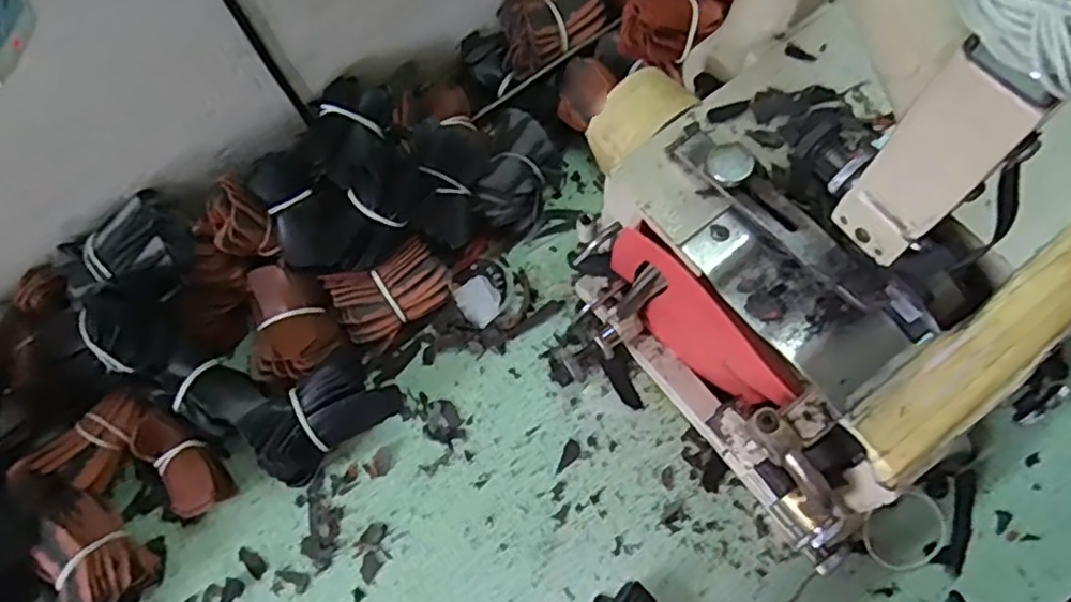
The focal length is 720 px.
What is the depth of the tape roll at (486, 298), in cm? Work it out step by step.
Endpoints: (453, 300), (529, 300)
True size ≈ 5.4 cm
Apparent size = 529 - 453 = 76 px
Depth = focal length * true size / apparent size = 720 * 5.4 / 76 = 51.2 cm
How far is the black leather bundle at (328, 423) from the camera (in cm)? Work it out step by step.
Endpoints: (275, 477), (395, 385)
True size ≈ 9.9 cm
Apparent size = sqrt((395 - 275)^2 + (477 - 385)^2) = 151 px
Depth = focal length * true size / apparent size = 720 * 9.9 / 151 = 47.2 cm
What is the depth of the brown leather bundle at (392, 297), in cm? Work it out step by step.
Endpoints: (340, 321), (446, 266)
True size ≈ 8.2 cm
Apparent size = sqrt((446 - 340)^2 + (321 - 266)^2) = 119 px
Depth = focal length * true size / apparent size = 720 * 8.2 / 119 = 49.6 cm
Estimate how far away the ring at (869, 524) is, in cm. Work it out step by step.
Endpoints: (869, 557), (942, 509)
True size ≈ 5.4 cm
Apparent size = sqrt((942 - 869)^2 + (557 - 509)^2) = 87 px
Depth = focal length * true size / apparent size = 720 * 5.4 / 87 = 44.7 cm
